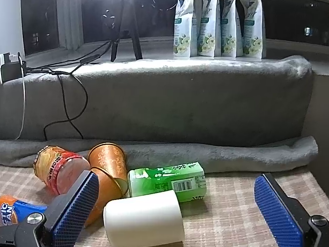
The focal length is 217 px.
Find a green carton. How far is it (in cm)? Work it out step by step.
Pixel: (168, 180)
Edges: (128, 189), (206, 180)
Size in the image = √((206 − 128)² + (189 − 180)²) = 79 px
True size ≈ 11.7 cm
Distance from the camera = focal length × true size ÷ size in the image = 217 × 11.7 ÷ 79 = 32.1 cm
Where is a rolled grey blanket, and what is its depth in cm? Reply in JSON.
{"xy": [226, 156], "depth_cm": 38.2}
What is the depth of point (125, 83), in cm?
39.3
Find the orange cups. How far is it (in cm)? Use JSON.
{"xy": [107, 175], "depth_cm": 31.2}
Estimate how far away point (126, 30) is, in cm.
44.4
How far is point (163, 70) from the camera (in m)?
0.387
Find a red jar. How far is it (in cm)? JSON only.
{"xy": [59, 170], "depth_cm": 30.3}
